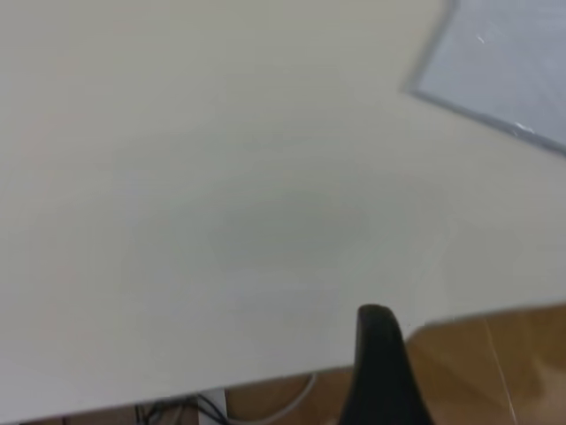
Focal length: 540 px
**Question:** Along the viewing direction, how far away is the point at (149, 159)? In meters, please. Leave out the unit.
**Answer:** 0.527

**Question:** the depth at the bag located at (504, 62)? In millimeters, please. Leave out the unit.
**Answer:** 544

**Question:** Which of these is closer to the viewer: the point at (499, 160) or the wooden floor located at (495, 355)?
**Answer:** point at (499, 160)

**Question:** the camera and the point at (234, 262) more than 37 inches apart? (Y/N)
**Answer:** N

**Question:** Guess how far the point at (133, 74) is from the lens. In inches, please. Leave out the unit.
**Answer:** 22.4

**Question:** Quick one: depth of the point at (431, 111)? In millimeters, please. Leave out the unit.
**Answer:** 531

